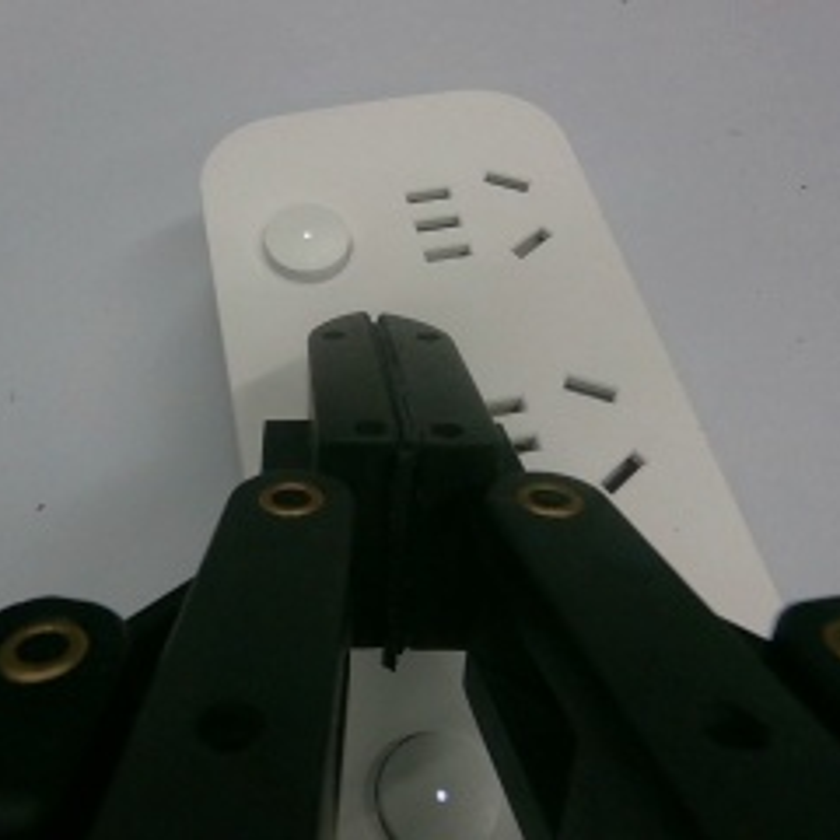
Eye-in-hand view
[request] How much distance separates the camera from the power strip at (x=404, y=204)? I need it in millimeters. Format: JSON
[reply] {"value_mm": 130}
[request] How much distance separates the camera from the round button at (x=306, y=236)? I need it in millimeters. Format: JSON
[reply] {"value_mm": 125}
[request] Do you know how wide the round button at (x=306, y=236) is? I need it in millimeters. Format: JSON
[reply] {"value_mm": 14}
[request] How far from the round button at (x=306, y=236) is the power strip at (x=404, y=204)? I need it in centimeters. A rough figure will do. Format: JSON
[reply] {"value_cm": 2}
